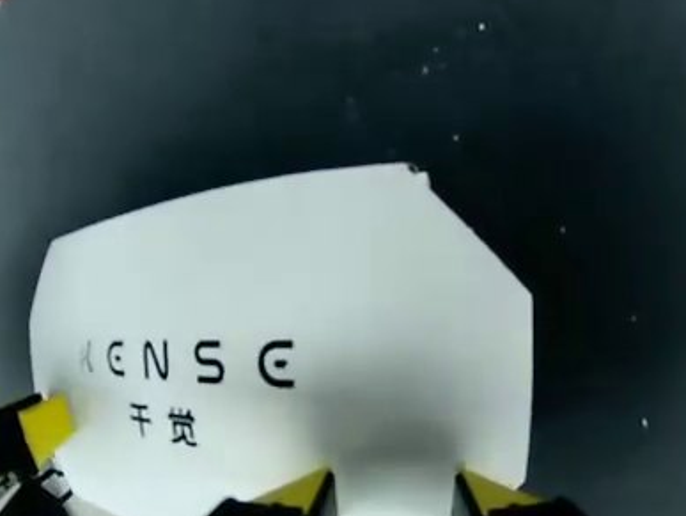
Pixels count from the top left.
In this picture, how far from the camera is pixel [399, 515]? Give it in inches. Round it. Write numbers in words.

Four inches

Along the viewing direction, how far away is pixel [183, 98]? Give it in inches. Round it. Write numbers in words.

Seven inches

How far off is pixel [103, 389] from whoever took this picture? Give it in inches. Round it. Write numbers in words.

Six inches

